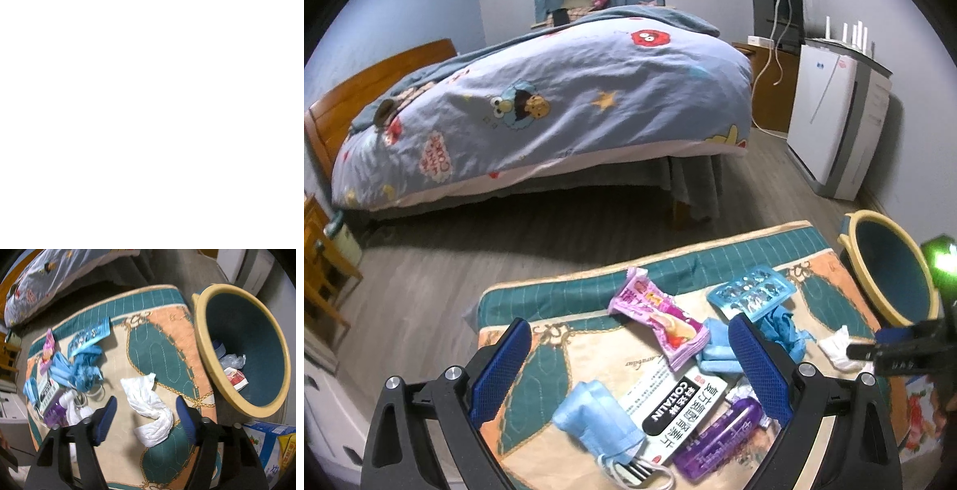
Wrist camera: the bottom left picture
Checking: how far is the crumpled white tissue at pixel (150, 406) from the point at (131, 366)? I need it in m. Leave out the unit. 0.065
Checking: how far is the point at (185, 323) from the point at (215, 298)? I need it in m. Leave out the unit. 0.091
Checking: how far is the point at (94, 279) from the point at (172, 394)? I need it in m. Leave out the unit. 0.543
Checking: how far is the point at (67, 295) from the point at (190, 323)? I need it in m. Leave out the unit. 1.048
